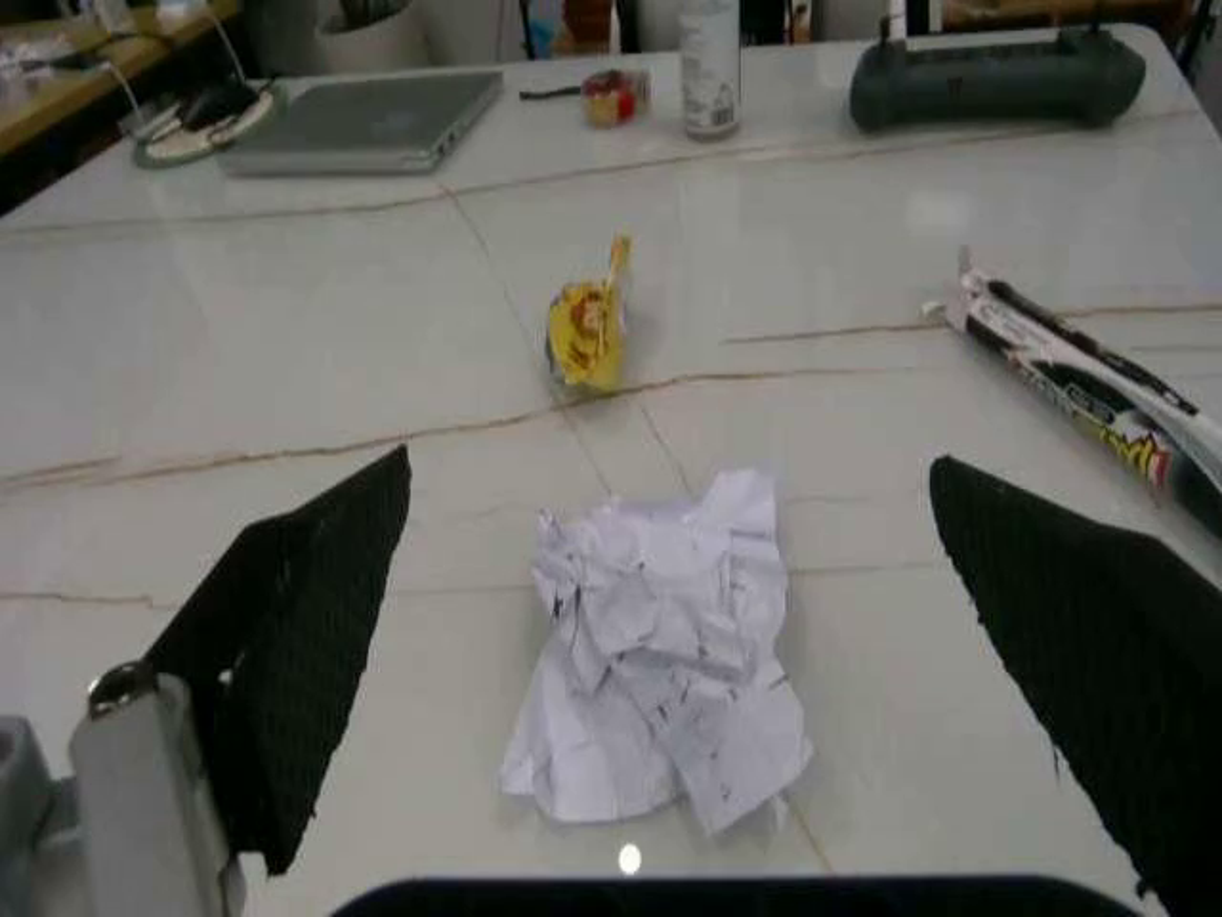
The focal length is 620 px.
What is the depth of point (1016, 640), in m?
0.094
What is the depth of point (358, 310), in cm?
51.6
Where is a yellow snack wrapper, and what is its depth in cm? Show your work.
Pixel: (589, 327)
Opposite edges: (549, 312), (622, 316)
Size in pixels = √((622 − 549)² + (316 − 312)²) = 73 px
Actual size ≈ 4.7 cm
Distance from the camera = focal length × actual size / size in pixels = 620 × 4.7 / 73 = 39.9 cm
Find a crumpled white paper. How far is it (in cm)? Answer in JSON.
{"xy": [659, 648], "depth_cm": 23.4}
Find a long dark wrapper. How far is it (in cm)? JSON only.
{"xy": [1079, 373], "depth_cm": 31.1}
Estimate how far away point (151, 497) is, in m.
0.421
